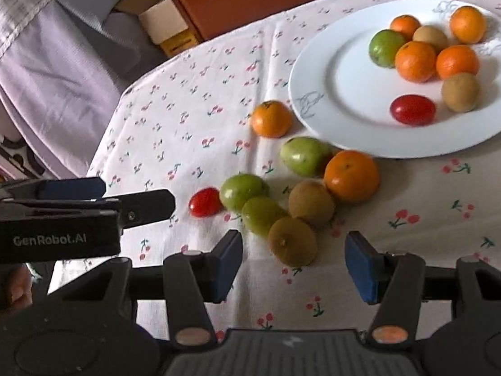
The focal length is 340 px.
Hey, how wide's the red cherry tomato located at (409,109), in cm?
The physical width of the red cherry tomato located at (409,109) comes out to 2.1 centimeters.
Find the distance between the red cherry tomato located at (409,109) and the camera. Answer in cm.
Measured from the camera, the red cherry tomato located at (409,109) is 20.8 centimeters away.
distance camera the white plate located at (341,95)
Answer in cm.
The depth of the white plate located at (341,95) is 26.3 centimeters.
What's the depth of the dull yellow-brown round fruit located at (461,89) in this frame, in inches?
Seen from the camera, the dull yellow-brown round fruit located at (461,89) lies at a depth of 7.6 inches.
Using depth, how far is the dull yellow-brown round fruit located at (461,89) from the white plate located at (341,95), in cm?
The direct distance between the dull yellow-brown round fruit located at (461,89) and the white plate located at (341,95) works out to 9.8 centimeters.
